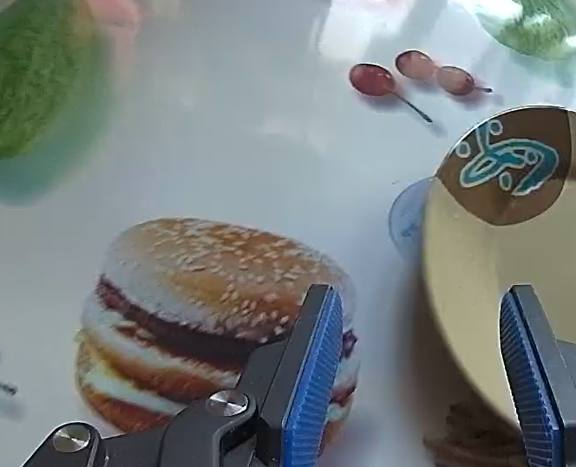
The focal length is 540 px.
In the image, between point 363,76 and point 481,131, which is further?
point 363,76

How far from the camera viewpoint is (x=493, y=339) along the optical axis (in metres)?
0.169

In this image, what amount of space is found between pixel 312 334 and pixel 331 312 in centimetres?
1.2

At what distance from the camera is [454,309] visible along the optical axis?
0.552 ft

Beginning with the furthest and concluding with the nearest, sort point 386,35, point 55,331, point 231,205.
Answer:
point 386,35, point 231,205, point 55,331

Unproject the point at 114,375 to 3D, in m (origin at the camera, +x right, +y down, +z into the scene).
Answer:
(-0.059, 0.047, 0.166)

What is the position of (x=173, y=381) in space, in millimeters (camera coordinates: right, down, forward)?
(-39, 48, 168)

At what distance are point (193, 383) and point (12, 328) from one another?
0.217 feet

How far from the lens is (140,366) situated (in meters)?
0.168

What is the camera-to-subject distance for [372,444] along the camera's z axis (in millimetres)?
166

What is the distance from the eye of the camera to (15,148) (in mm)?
189

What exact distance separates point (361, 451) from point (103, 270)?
0.343 ft

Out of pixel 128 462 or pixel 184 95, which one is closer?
pixel 128 462

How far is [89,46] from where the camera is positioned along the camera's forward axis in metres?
0.211

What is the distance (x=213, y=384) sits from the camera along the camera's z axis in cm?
16.9

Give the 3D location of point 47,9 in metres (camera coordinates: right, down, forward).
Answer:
(-0.117, -0.096, 0.215)

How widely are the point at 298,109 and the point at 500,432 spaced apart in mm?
147

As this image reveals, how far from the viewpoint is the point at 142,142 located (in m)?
0.198

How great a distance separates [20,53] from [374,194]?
165 millimetres

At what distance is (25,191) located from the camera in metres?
0.184

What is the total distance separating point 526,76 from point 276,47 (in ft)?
0.419

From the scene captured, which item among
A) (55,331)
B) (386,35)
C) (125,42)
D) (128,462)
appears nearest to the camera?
(128,462)
